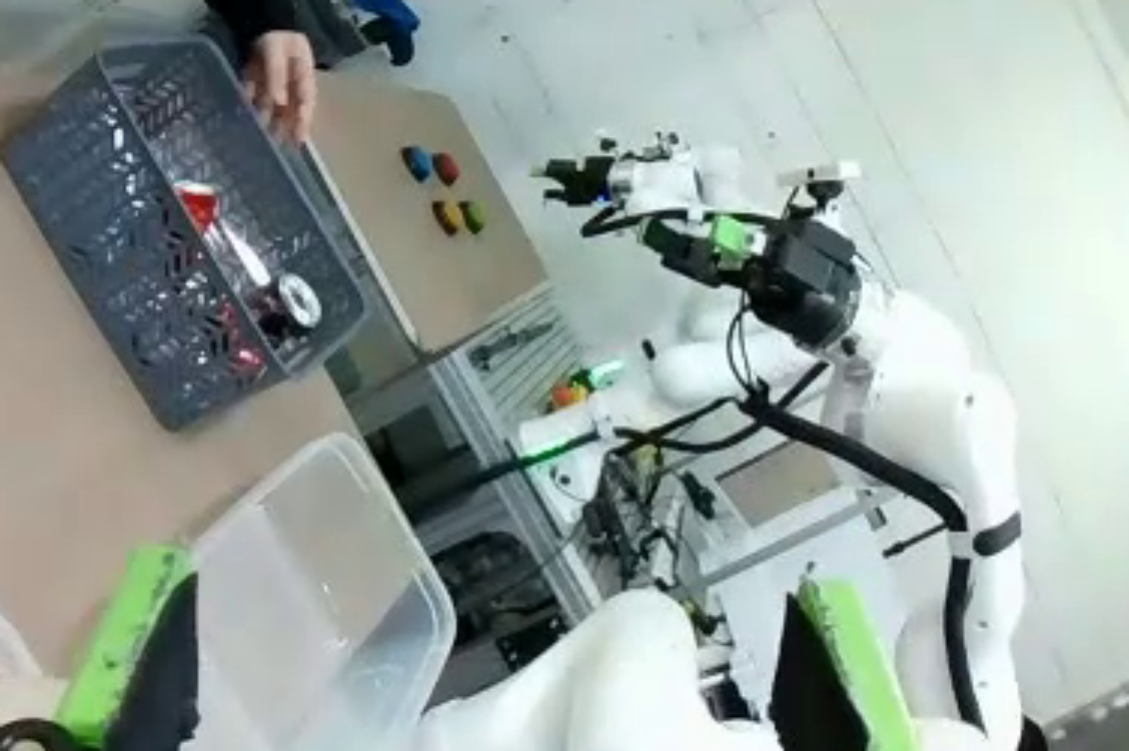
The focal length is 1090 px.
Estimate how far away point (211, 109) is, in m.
0.99
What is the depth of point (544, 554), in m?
1.69
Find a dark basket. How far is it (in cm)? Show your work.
Position in the image: (175, 295)
Edge pixels: (86, 64), (271, 380)
Apparent size = sqrt((271 - 86)**2 + (380 - 64)**2) = 366 px
Real size ~ 27.5 cm
Distance = focal length * real size / apparent size = 1090 * 27.5 / 366 = 81.9 cm
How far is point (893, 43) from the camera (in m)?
2.86
